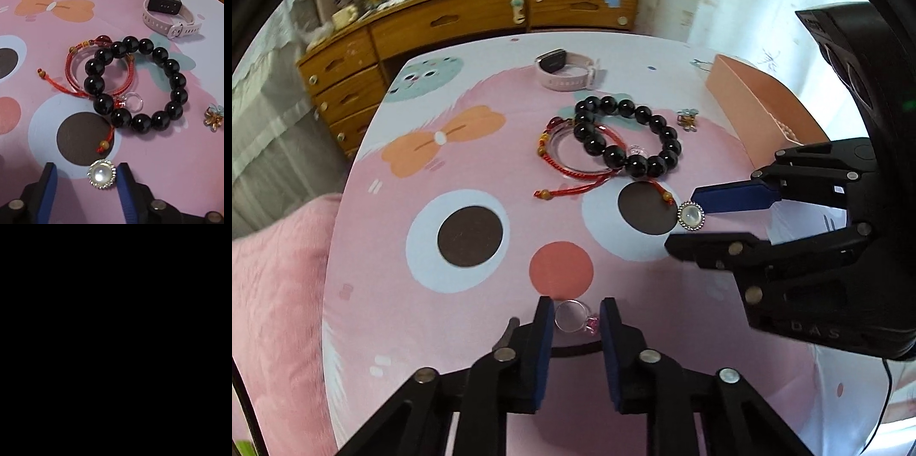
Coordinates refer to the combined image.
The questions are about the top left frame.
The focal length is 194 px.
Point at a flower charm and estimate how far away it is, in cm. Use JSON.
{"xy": [214, 116], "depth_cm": 13.8}
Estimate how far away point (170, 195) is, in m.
0.12
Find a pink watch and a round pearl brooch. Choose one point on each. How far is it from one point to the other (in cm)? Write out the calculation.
Pink watch: at (165, 8), depth ≈ 19.9 cm
Round pearl brooch: at (102, 175), depth ≈ 12.7 cm
Difference in the image plane ≈ 19.4 cm
Depth difference = 19.9 − 12.7 = 7.2 cm
Distance = √(difference in the image plane² + depth difference²) = √(19.4² + 7.2²) = 20.7 cm
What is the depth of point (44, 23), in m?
0.19
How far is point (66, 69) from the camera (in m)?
0.16
